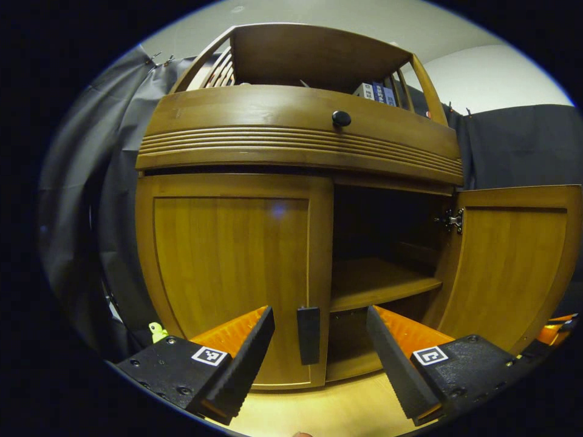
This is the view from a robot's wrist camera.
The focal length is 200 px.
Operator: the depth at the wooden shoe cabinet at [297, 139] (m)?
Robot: 0.213 m
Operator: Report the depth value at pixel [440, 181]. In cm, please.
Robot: 24.4 cm
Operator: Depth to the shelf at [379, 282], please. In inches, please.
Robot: 12.9 in
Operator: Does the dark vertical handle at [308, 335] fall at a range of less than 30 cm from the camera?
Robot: Yes
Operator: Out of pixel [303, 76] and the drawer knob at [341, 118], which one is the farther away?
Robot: Pixel [303, 76]
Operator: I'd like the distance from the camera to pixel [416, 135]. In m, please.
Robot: 0.237 m
